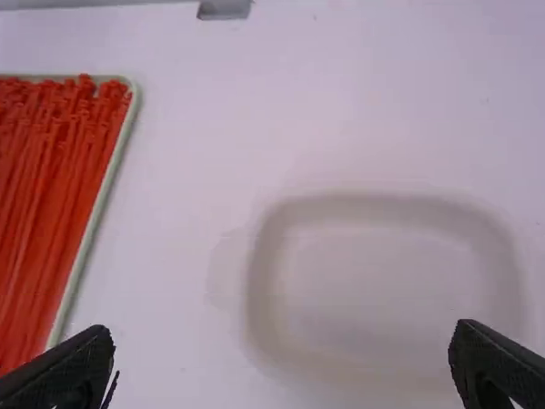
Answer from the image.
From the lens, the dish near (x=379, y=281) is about 27.3 cm away.
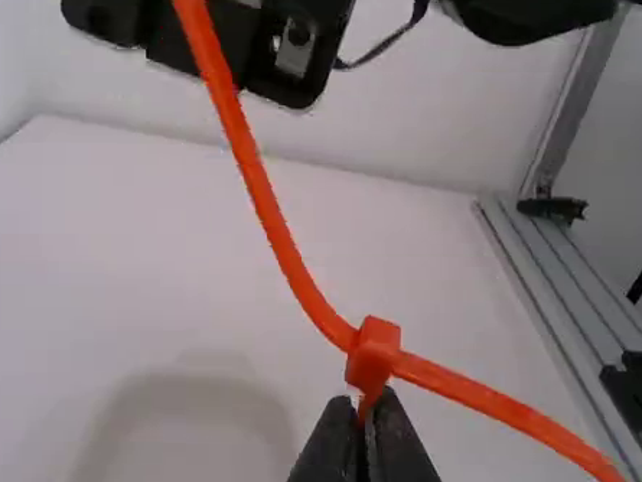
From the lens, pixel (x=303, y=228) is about 72.4 cm away.
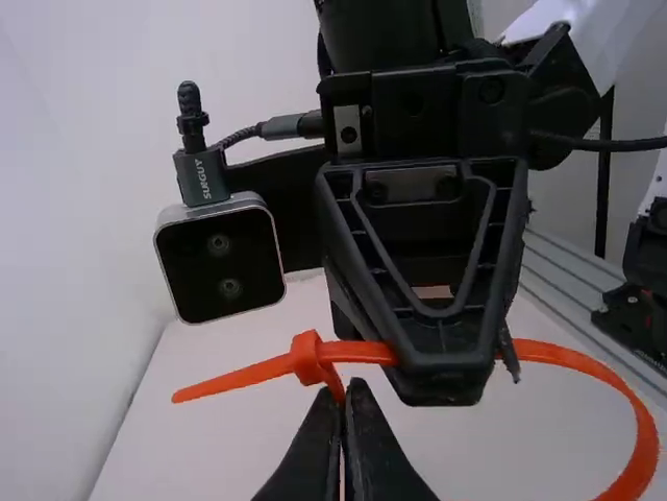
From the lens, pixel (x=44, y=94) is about 70.7 cm away.
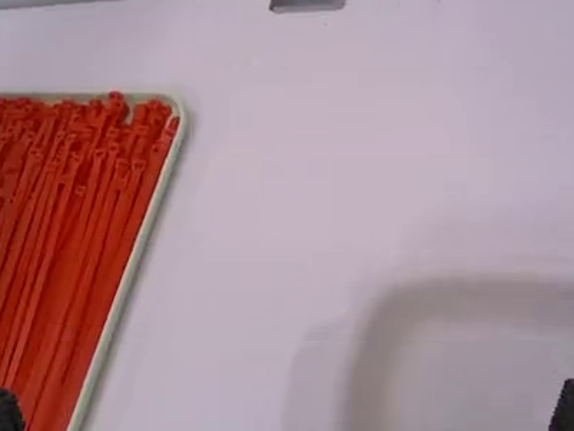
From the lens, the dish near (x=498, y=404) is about 28.0 cm away.
